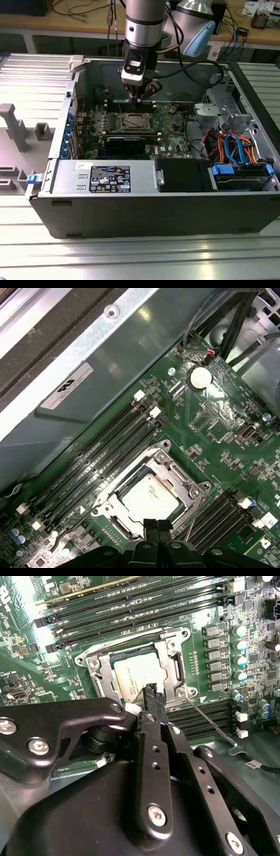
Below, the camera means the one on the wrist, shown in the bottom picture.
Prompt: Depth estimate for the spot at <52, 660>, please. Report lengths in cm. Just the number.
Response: 20.3

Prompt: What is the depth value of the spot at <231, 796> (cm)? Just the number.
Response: 10.3

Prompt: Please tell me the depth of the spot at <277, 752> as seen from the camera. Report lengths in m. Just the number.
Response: 0.221

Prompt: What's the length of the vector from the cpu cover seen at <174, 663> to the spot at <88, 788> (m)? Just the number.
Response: 0.155

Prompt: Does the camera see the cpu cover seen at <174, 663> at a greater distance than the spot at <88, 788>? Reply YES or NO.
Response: YES

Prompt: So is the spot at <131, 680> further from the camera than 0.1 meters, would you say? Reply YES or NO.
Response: YES

